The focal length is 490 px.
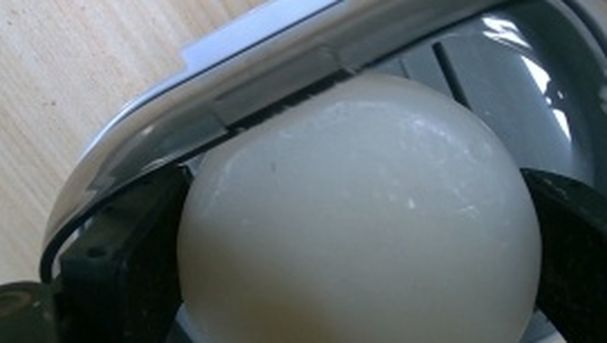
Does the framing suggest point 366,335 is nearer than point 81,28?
Yes

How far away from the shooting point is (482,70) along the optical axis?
0.396 feet

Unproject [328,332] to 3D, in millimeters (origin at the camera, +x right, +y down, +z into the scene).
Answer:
(4, 27, 80)

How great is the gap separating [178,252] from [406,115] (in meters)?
0.04

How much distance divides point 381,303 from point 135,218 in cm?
4.1

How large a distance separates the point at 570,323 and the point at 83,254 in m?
0.08

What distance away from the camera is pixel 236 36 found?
13.9cm

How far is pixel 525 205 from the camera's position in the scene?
0.263ft

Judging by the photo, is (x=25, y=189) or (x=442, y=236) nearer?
(x=442, y=236)

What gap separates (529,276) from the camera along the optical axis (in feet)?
0.27

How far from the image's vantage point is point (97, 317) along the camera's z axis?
6.7 cm

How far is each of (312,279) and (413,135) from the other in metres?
0.03

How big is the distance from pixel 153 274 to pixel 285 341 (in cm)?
2.4

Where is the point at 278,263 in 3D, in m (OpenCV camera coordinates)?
(-0.004, 0.015, 0.079)

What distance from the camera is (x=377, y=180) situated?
0.248ft

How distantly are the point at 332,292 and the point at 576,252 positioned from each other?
1.58 inches

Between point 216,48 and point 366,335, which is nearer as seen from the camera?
point 366,335

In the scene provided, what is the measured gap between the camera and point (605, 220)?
2.94 inches

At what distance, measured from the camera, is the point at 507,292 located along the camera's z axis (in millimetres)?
81

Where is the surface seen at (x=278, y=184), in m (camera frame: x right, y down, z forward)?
(-0.004, 0.002, 0.077)

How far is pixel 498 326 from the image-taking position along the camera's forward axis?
81mm
